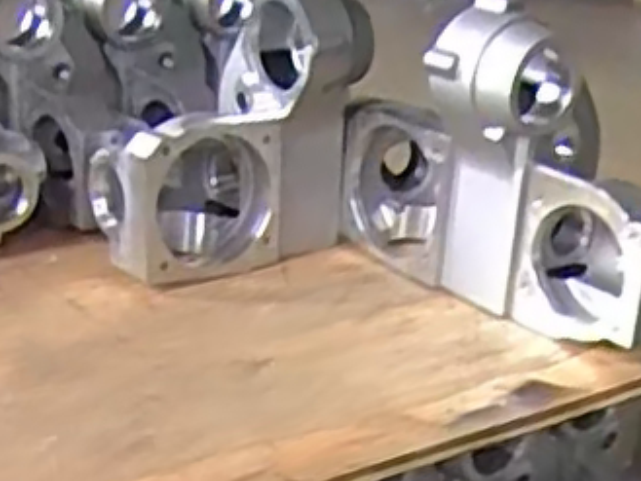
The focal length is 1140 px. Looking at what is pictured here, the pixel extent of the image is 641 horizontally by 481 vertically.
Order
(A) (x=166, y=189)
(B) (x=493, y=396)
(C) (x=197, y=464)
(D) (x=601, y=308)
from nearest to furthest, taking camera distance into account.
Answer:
(C) (x=197, y=464), (B) (x=493, y=396), (D) (x=601, y=308), (A) (x=166, y=189)

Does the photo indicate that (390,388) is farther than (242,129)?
No

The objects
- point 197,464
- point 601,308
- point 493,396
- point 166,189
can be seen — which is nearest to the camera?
point 197,464

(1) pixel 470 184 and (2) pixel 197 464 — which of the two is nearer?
(2) pixel 197 464

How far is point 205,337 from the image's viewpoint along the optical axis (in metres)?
1.221

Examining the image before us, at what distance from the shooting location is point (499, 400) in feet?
3.486

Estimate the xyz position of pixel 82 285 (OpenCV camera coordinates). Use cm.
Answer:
(-28.3, 5.3, 135.2)

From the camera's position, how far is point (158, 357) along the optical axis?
1.158 meters

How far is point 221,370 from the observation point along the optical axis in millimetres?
1142

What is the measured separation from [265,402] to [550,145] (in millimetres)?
393

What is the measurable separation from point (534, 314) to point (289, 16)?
0.438 m

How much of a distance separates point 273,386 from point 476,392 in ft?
0.644

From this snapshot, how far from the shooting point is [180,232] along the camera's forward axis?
55.50 inches

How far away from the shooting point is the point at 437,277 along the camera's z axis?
1.335 meters

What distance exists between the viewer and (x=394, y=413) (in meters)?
1.047

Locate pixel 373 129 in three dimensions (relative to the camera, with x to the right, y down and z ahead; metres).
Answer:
(0.062, -0.131, 1.358)

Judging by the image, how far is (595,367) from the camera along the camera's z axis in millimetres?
1142

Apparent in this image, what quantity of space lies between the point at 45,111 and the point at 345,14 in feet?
1.659

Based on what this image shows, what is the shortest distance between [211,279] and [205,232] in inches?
2.76

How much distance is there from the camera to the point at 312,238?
1.411 metres

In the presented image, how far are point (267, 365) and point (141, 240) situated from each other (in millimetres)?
333

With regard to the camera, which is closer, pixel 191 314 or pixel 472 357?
pixel 472 357

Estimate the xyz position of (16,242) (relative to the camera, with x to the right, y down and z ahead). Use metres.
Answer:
(-0.380, 0.002, 1.421)
